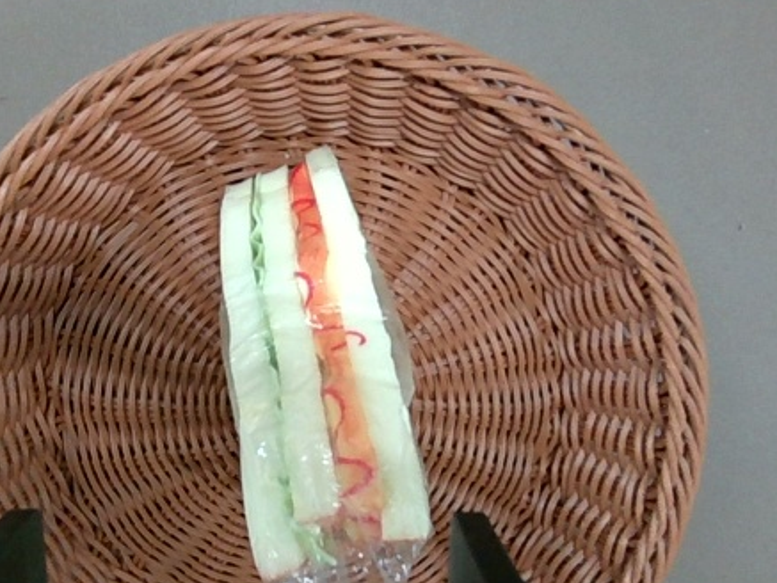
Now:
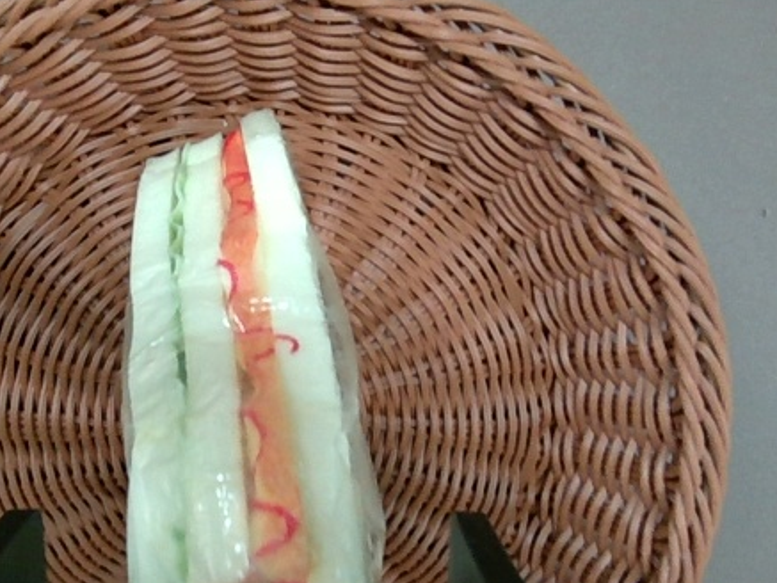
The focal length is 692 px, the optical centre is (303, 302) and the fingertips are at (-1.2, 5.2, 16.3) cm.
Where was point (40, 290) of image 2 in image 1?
[131, 295]
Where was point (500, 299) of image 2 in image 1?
[517, 301]
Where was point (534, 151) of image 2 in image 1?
[546, 181]
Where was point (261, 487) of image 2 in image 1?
[343, 446]
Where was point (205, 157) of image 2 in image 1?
[276, 186]
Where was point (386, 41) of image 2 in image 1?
[426, 93]
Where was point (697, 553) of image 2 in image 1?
[681, 509]
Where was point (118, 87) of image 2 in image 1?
[201, 128]
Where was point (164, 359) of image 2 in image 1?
[259, 351]
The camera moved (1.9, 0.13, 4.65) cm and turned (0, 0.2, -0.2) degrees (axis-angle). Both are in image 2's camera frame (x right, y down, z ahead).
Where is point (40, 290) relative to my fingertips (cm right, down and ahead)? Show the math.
Same point in image 1: (131, 295)
Lens distortion: small
With the camera's turn undone = (131, 295) rotated by (0, -0.2, 0.2) degrees = (128, 294)
Disparity in x = 128 - 40 = 88 px
Pixels from centre = 128 - 303 = -175 px
Depth = (focal length * move right - pixels from centre * move ahead) / disparity = (692 * 1.9 - (-175) * 4.65) / 88 = (1314.8 - (-813.75)) / 88 = 2128.55 / 88 = 24.2 cm
Right of the camera = (x - centre x) * depth / focal length = (40 - 303) * 24.2 / 692 = -9.2 cm
Down from the camera = (y - centre y) * depth / focal length = (290 - 302) * 24.2 / 692 = -0.4 cm
From the fingertips = (right, down, depth) - fingertips = (-9.2, -0.4, 24.2) - (-1.2, 5.2, 16.3) = (-8.0, -5.6, 7.9) cm
If I closed now, would that point be between the fingertips? no
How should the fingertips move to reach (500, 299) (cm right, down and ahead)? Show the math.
Same point in image 1: (517, 301)
Lens distortion: small
With the camera's turn undone = (517, 301) rotated by (0, -0.2, 0.2) degrees = (514, 302)
Disparity in x = 514 - 500 = 14 px
Pixels from centre = 514 - 303 = 211 px
Depth = (focal length * move right - pixels from centre * move ahead) / disparity = (692 * 1.9 - 211 * 4.65) / 14 = (1314.8 - 981.15) / 14 = 333.65 / 14 = 23.8 cm
Right of the camera = (x - centre x) * depth / focal length = (500 - 303) * 23.8 / 692 = 6.8 cm
Down from the camera = (y - centre y) * depth / focal length = (299 - 302) * 23.8 / 692 = -0.1 cm
From the fingertips = (right, down, depth) - fingertips = (6.8, -0.1, 23.8) - (-1.2, 5.2, 16.3) = (8.0, -5.3, 7.5) cm
If I closed now, would that point be between the fingertips? no
